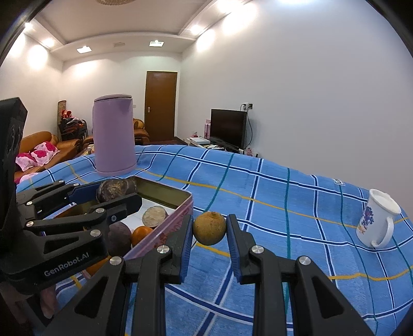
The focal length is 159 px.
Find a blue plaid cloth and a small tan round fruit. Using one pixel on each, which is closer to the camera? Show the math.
Blue plaid cloth: at (284, 207), depth ~ 30.6 cm
Small tan round fruit: at (209, 227), depth ~ 10.7 cm
Depths: 10.7 < 30.6
Answer: small tan round fruit
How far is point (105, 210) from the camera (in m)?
0.10
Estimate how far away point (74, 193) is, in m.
0.12
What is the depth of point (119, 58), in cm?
284.3
